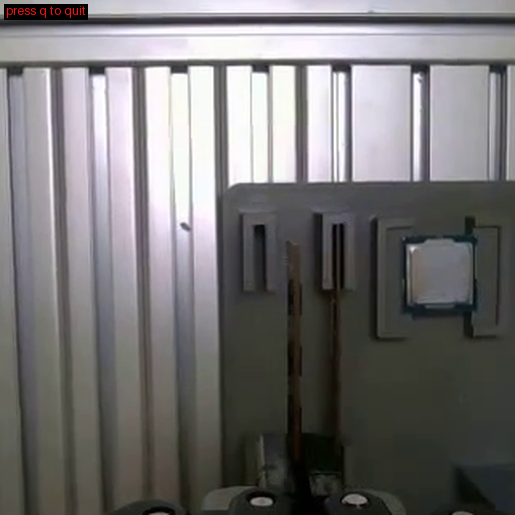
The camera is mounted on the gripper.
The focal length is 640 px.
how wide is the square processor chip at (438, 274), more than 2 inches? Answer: no
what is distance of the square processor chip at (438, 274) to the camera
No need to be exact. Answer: 12 inches
